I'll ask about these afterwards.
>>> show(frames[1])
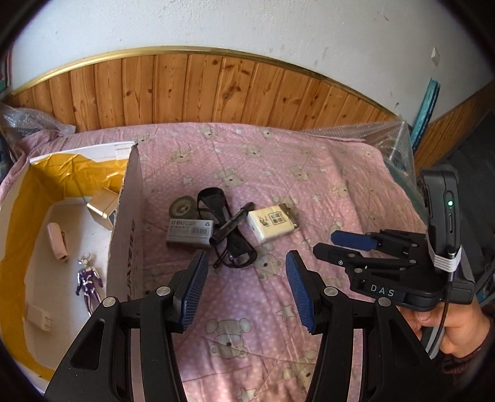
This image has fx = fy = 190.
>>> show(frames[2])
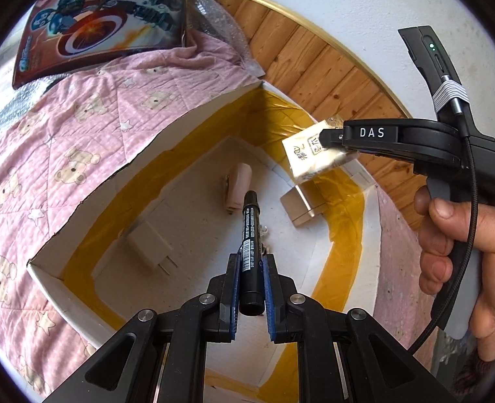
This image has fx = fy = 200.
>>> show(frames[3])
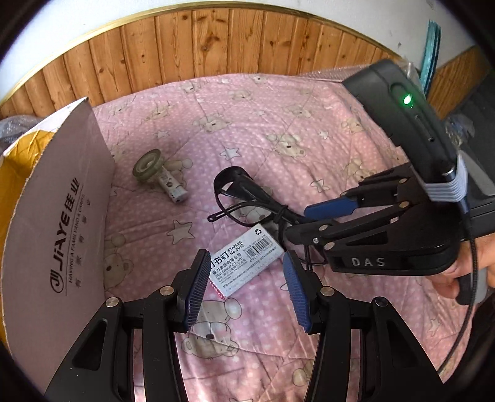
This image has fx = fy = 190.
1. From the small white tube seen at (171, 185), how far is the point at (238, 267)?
12.3 cm.
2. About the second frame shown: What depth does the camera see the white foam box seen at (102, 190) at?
9.3 cm.
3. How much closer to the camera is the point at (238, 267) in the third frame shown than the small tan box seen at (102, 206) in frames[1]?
6.5 cm.
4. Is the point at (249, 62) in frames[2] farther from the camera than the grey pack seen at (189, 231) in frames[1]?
Yep.
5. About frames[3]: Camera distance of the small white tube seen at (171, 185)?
21.1 cm.
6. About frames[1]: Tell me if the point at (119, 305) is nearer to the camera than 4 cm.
Nope.
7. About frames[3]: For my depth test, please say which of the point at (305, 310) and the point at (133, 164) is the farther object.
The point at (133, 164).
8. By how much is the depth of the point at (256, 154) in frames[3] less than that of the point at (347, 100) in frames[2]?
19.1 cm.
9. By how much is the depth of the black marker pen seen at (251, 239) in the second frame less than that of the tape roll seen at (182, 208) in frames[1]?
16.3 cm.
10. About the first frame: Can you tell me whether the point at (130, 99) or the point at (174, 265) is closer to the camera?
The point at (174, 265).
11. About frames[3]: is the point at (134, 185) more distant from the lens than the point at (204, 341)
Yep.
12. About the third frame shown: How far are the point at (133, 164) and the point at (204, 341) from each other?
24.4 cm.
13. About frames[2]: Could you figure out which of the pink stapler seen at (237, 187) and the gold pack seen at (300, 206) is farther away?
The gold pack.
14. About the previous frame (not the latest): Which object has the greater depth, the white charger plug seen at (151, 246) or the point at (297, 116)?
The point at (297, 116).
